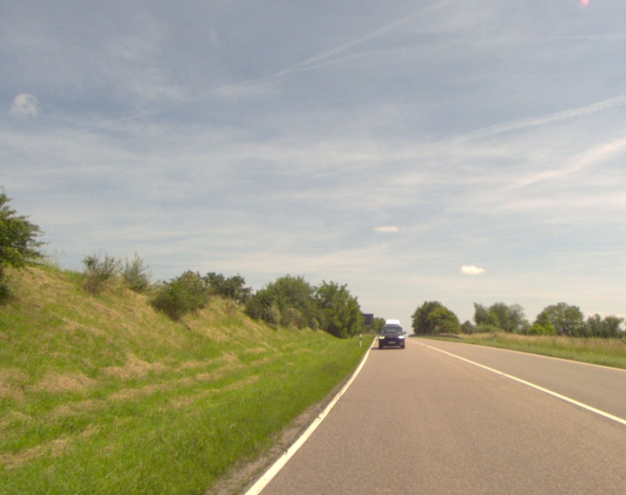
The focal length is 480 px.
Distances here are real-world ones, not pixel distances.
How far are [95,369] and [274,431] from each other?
560 cm

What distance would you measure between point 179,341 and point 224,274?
66.6 metres

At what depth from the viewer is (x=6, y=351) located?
389 inches

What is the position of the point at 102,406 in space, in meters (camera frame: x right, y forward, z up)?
(-3.75, 9.24, -2.97)

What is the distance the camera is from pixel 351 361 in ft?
63.1

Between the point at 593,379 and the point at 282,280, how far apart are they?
5746 cm

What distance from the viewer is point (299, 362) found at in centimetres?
2227

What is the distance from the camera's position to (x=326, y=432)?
729 centimetres

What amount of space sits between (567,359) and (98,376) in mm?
17207

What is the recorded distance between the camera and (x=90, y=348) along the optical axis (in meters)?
12.0

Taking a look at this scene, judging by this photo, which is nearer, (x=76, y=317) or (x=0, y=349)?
(x=0, y=349)

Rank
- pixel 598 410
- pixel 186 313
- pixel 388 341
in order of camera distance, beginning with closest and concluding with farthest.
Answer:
pixel 598 410
pixel 186 313
pixel 388 341

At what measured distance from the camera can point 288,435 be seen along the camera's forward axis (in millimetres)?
7379

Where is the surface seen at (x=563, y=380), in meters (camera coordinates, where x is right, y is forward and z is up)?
(7.02, 11.94, -3.63)

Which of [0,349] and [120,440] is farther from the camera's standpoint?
[0,349]

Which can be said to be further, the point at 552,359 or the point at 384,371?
the point at 552,359

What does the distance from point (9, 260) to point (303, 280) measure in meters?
58.0

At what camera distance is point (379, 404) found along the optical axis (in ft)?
31.2

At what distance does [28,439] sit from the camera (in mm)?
7151

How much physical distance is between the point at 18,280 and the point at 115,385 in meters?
3.84

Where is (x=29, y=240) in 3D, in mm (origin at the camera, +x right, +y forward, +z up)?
(-6216, 12392, -2)

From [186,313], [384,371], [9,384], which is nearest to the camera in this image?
[9,384]

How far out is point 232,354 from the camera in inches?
722
